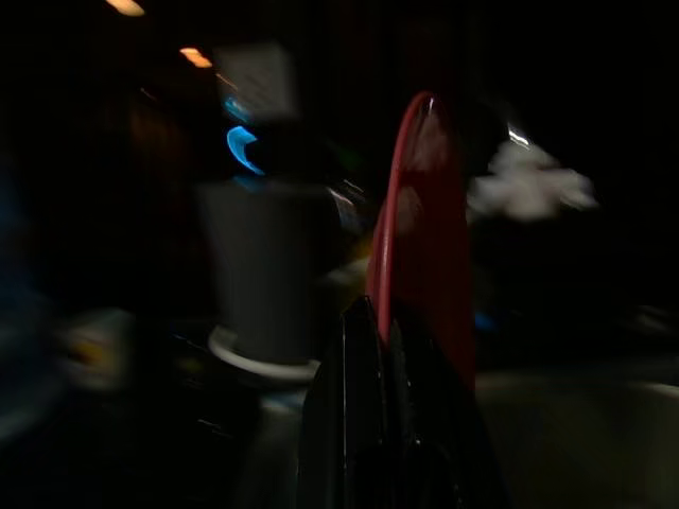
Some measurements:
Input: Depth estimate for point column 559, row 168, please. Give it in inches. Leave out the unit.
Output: 13.3
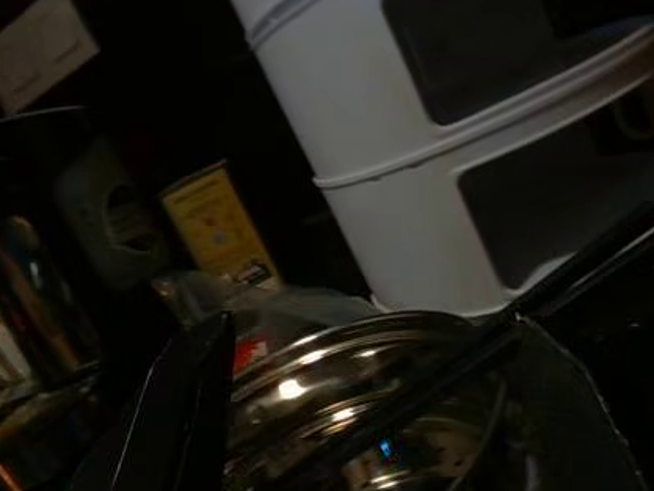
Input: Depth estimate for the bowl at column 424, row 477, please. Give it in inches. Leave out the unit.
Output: 8.6
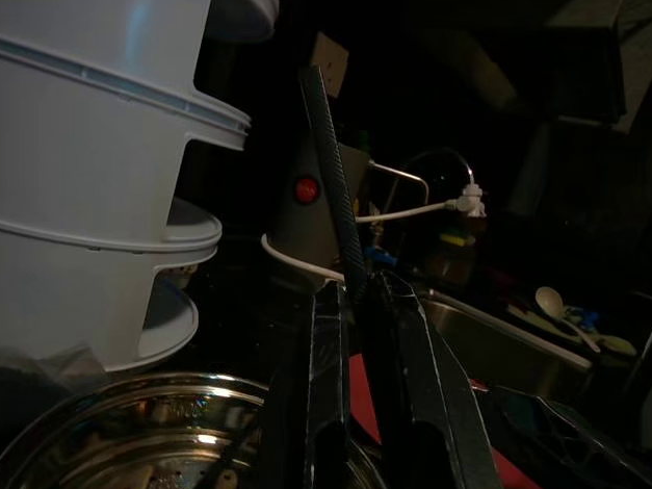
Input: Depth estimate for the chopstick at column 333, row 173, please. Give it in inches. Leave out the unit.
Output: 4.0
